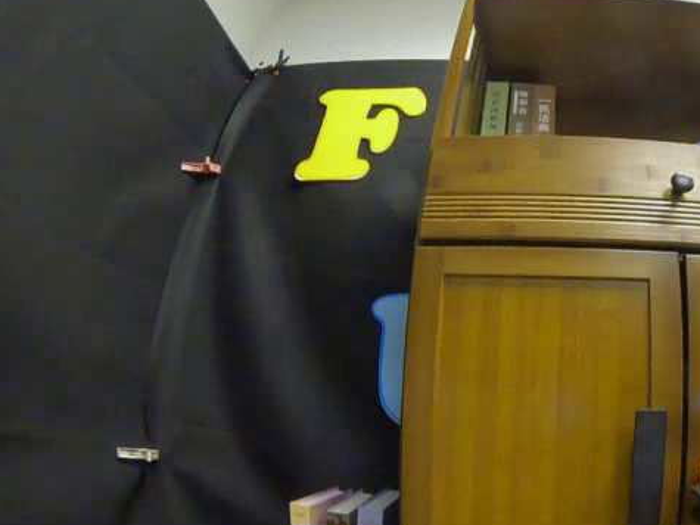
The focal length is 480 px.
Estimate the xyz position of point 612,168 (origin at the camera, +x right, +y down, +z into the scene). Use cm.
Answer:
(28.2, -13.0, 46.3)

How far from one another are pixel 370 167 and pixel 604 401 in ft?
2.814

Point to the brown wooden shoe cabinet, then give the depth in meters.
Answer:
(540, 413), 0.409 meters

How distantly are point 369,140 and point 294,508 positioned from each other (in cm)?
91.5

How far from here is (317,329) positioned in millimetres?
1007

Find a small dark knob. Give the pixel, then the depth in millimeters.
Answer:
[683, 183], 405 millimeters

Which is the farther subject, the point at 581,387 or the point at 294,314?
the point at 294,314

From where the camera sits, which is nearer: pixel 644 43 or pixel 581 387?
pixel 581 387

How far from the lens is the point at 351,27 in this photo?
144.9 cm

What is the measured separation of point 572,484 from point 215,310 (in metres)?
0.883

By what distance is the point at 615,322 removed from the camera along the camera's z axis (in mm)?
407

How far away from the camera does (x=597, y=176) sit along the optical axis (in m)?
0.466

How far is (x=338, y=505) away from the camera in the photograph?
61.6 cm

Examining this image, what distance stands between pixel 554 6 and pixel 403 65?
581mm

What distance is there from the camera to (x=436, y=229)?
514mm

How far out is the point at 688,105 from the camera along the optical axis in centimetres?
78.1

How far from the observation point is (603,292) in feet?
1.380

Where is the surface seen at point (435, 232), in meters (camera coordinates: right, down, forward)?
(0.093, -0.038, 0.514)
